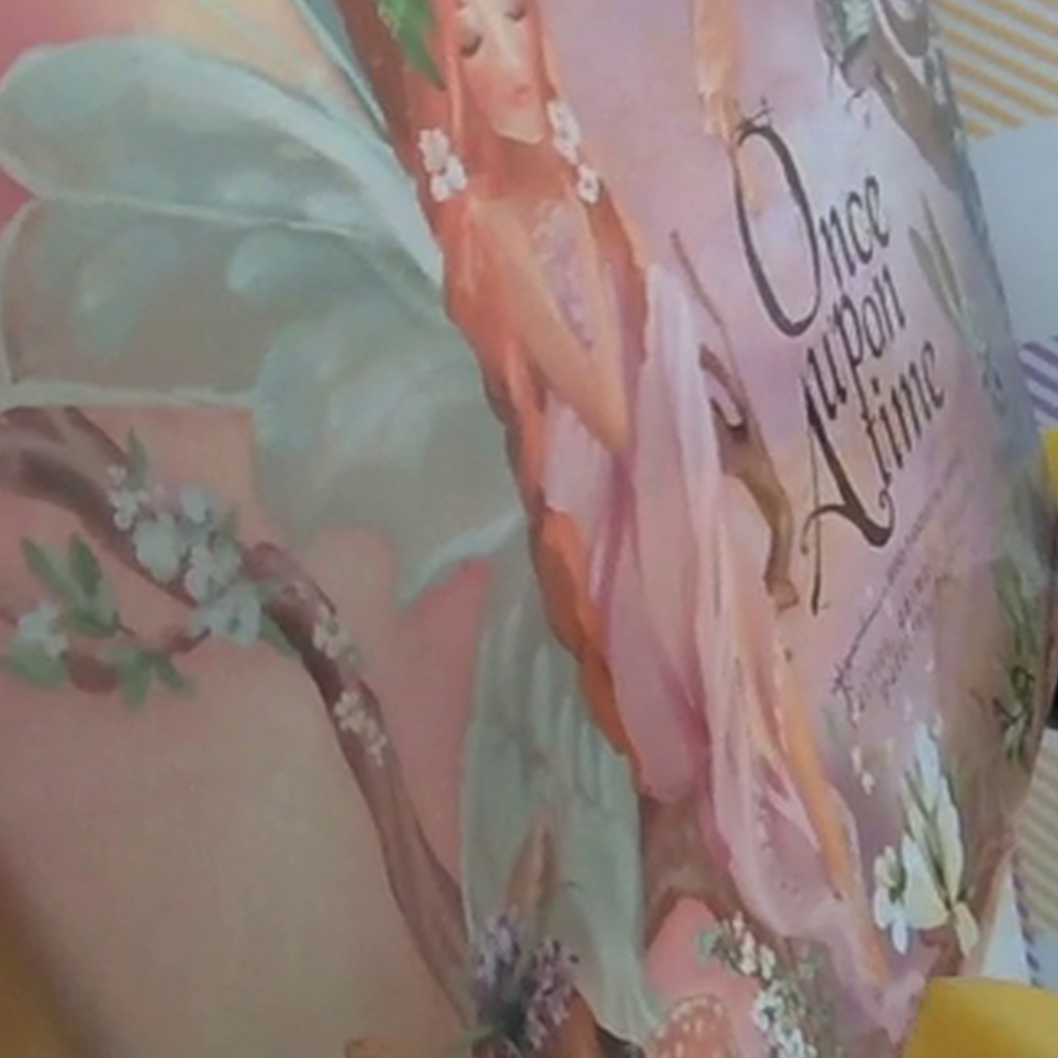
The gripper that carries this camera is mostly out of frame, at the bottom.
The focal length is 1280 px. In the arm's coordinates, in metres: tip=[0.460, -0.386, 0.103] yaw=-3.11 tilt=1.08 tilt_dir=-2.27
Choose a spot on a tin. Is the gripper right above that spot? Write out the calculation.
Tin: pixel (304, 431)
Where the gripper would land: (363, 1047)
Error right in the picture ≈ -0.019 m
Error up in the picture ≈ 0.040 m
Picture right, in the arm's axes = (cos(yaw), sin(yaw)) = (cos(-3.11), sin(-3.11)) = (-1.000, -0.032)
Picture up, in the arm's axes = (-sin(yaw), cos(yaw)) = (0.032, -1.000)
Move = error right × picture right + error up × picture up = -0.019 × (-1.000, -0.032) + 0.040 × (0.032, -1.000) = (0.020, -0.039) m
Target = tip + move = (0.460, -0.386) + (0.020, -0.039) = (0.480, -0.425) m
Distance to move = √(0.020² + (-0.039)²) = 0.044 m
Lined up (within 0.02 m)? 0.044 ≥ 0.02, so no
